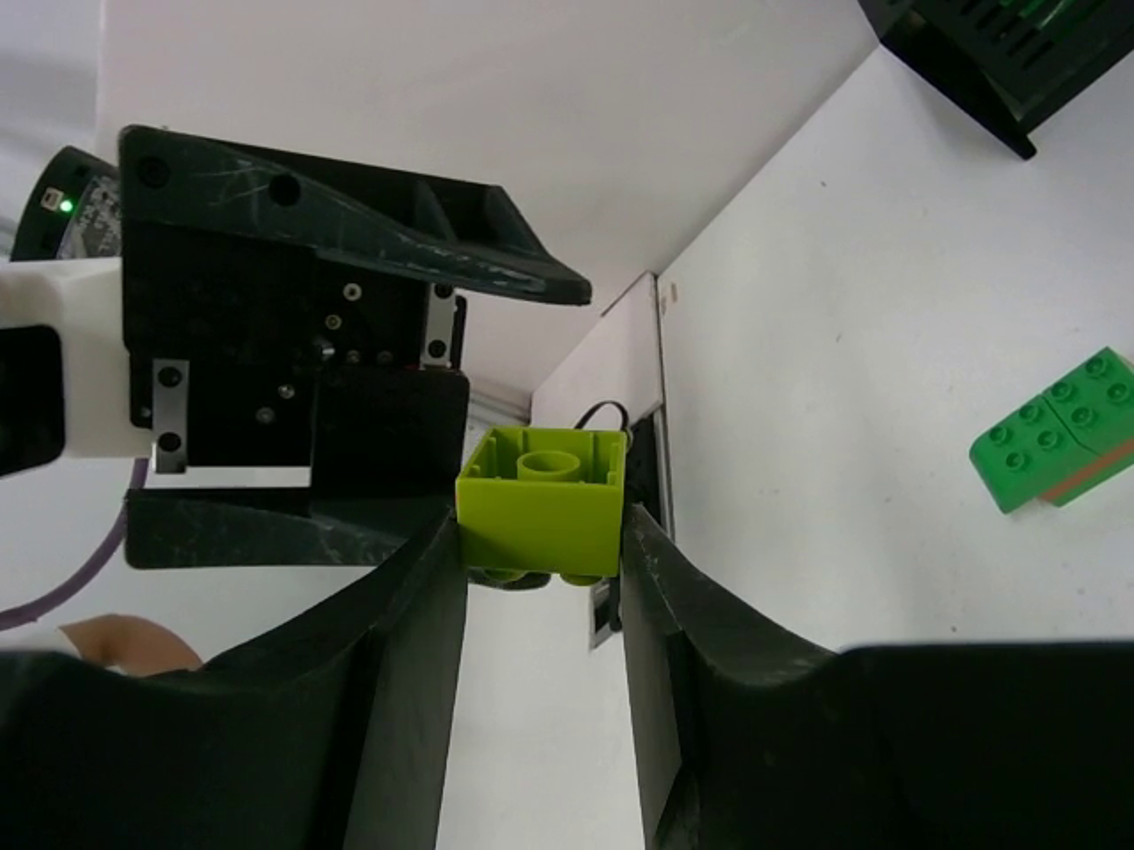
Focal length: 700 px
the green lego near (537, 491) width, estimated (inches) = 1.2
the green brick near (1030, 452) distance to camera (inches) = 12.3
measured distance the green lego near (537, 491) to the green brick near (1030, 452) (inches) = 11.1
